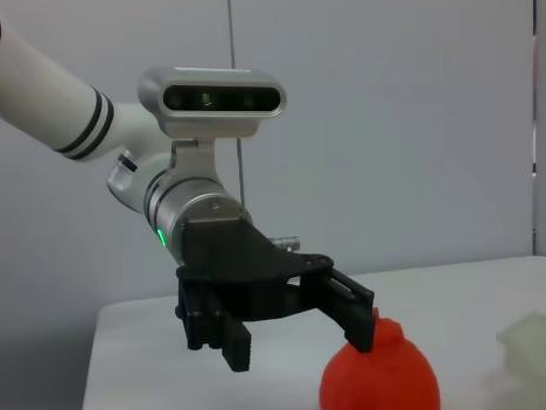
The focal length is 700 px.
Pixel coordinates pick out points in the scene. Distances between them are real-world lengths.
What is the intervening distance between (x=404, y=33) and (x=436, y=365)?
0.464 metres

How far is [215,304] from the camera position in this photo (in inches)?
16.21

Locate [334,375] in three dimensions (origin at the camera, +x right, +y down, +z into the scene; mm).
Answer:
(44, 122, 502)

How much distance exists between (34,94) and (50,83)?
0.015 m

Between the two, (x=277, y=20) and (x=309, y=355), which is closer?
(x=309, y=355)

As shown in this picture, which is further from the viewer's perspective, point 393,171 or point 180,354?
point 393,171

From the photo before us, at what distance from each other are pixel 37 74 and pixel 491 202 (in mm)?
654

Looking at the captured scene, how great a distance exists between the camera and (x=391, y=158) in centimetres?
93.0

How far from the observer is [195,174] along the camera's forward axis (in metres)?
0.525

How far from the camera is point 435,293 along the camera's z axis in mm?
823

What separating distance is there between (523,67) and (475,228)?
8.82 inches

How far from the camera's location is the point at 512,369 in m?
0.480

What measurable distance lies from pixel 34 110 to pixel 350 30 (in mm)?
478

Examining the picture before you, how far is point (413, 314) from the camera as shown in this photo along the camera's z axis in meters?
0.754

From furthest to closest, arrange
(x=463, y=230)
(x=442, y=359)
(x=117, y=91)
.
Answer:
(x=463, y=230), (x=117, y=91), (x=442, y=359)

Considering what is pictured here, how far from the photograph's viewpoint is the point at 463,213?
963 millimetres

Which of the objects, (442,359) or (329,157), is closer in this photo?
(442,359)

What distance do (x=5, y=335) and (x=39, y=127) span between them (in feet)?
1.329

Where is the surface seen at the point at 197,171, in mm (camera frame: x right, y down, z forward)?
(-56, -25, 525)

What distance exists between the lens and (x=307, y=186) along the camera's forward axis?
2.989 feet

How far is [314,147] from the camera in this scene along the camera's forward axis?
90.6cm

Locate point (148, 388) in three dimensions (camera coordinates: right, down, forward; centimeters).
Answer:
(-10.6, 15.6, 60.2)

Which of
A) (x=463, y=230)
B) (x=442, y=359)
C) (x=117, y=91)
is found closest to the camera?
(x=442, y=359)
